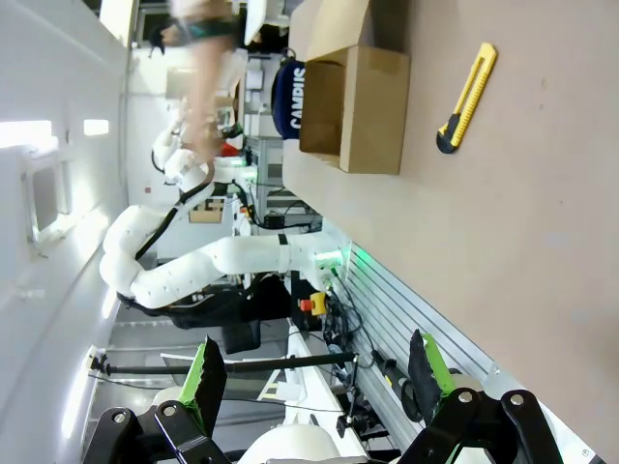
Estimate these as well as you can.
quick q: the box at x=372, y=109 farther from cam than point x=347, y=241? No
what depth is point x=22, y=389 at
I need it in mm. Around 1747 mm
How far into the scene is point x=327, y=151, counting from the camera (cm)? Around 70.9 cm
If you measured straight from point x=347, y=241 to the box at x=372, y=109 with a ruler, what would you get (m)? Around 0.594 m
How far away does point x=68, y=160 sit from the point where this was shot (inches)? Around 116.5 in
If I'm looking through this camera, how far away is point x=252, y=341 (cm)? Around 346.0 cm
